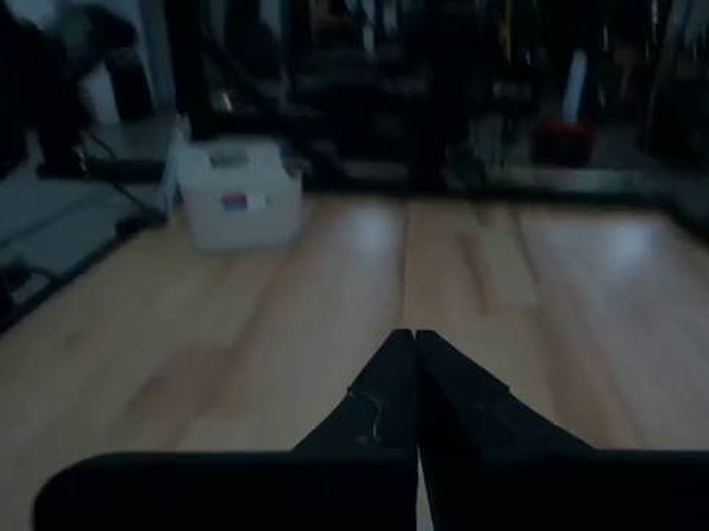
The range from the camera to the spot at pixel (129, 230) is 613 mm.
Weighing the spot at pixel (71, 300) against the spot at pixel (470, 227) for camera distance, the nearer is the spot at pixel (71, 300).
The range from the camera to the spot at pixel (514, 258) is 553 mm.
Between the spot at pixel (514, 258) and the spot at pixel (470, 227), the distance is 100 mm.
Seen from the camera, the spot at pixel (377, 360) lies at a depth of 89 mm.
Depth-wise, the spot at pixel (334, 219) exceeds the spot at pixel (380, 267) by 130 mm.
